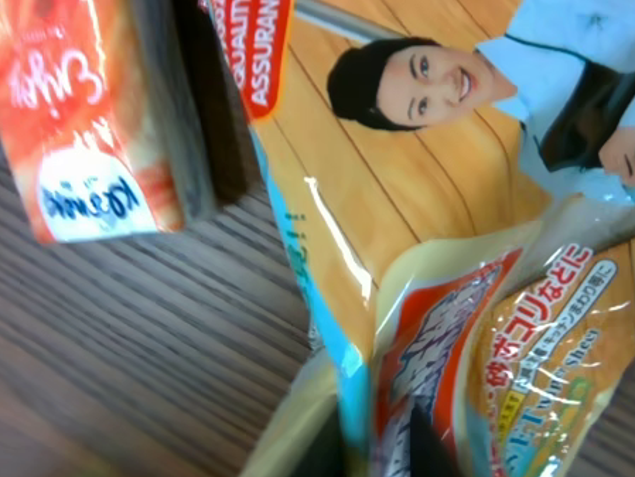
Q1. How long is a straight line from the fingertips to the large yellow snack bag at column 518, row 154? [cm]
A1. 5.9

